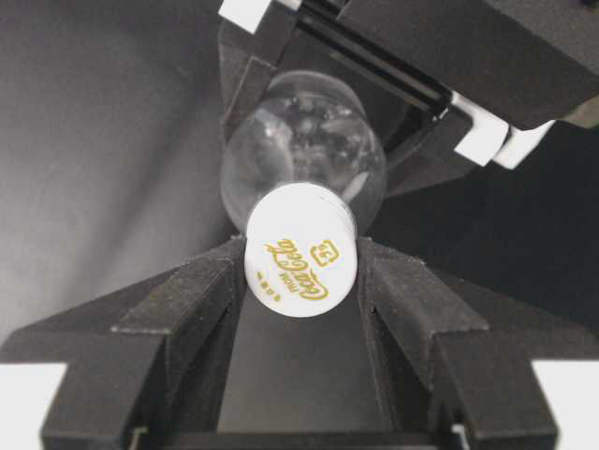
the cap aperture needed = 27 millimeters.
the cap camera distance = 149 millimeters.
